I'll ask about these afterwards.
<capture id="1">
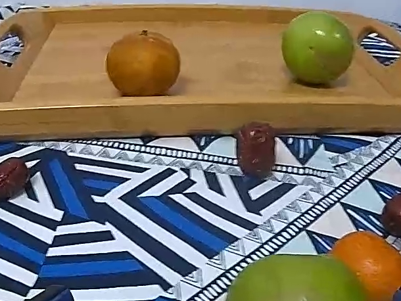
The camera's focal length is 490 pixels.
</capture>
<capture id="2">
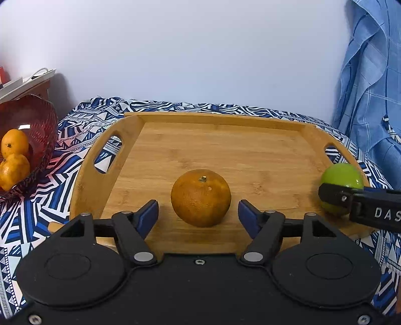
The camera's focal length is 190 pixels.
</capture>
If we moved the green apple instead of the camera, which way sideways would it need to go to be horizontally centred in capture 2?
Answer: left
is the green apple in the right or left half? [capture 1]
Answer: right
